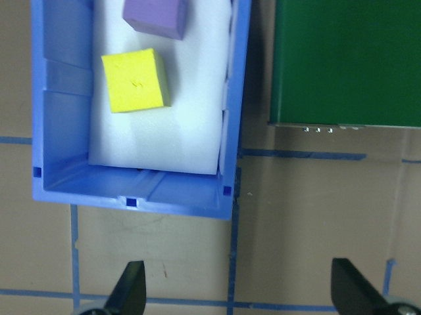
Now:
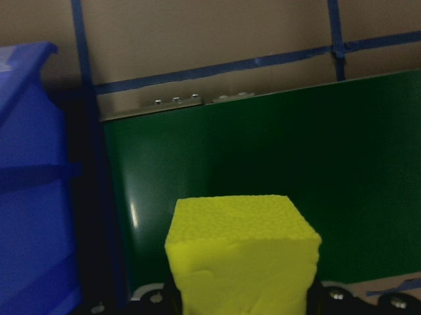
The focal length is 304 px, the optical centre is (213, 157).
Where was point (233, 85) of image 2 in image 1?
out of view
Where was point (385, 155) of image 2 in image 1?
out of view
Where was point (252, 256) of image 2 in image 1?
out of view
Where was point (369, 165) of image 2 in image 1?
out of view
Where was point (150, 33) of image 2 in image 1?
out of view
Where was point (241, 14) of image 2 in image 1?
out of view
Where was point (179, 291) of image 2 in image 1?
on the gripper
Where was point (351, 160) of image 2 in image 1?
out of view
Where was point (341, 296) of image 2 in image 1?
on the gripper
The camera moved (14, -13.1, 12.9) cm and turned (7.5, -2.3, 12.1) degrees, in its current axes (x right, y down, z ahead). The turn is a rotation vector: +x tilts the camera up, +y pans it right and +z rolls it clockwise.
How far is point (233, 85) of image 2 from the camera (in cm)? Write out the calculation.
Match in image 1: out of view, so can't triangulate
Estimated depth: about 29.2 cm
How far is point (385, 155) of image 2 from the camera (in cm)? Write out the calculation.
Match in image 1: out of view, so can't triangulate
Estimated depth: about 22.2 cm
